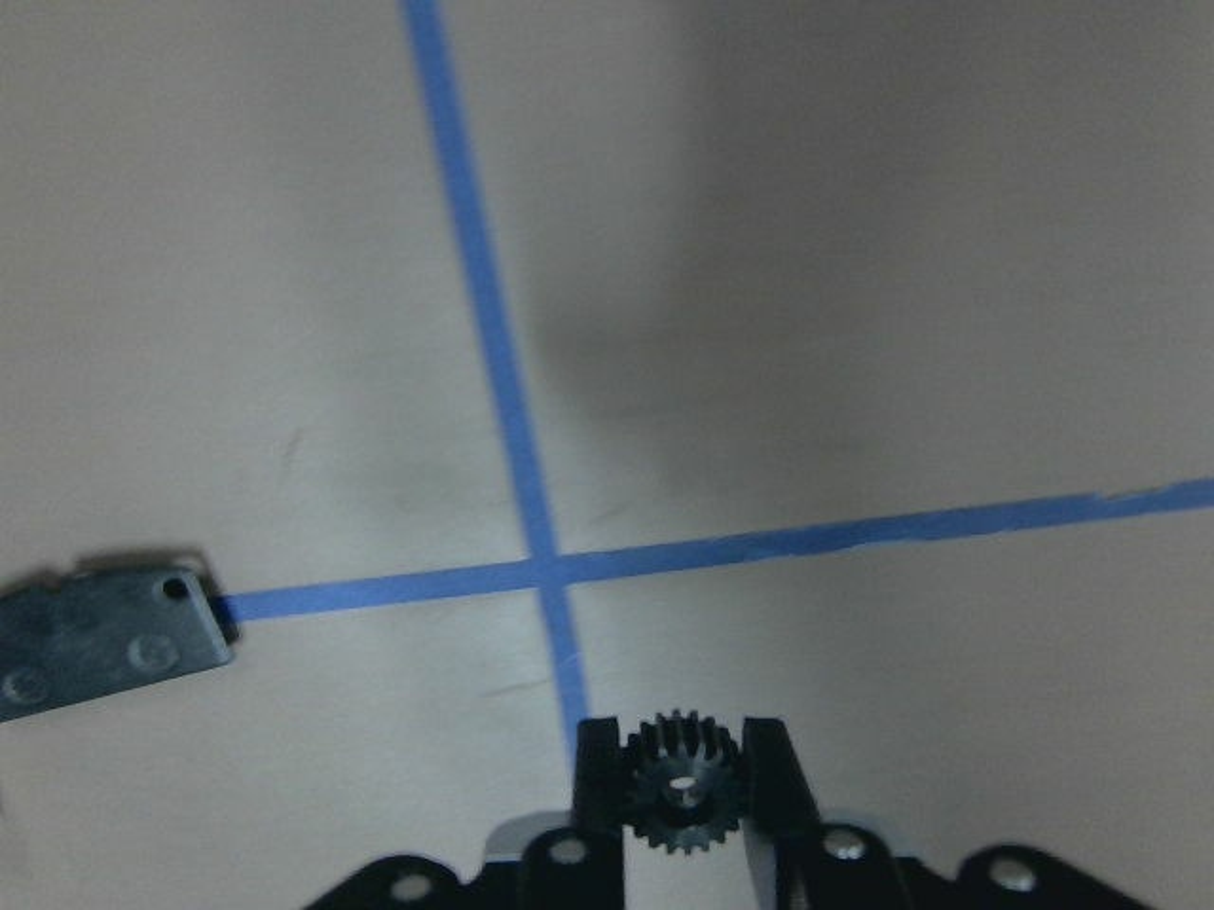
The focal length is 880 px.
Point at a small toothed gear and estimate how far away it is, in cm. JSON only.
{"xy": [685, 785], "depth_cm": 13.6}
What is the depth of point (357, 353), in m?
0.26
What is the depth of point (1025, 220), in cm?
25.6
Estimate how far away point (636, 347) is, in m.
0.26
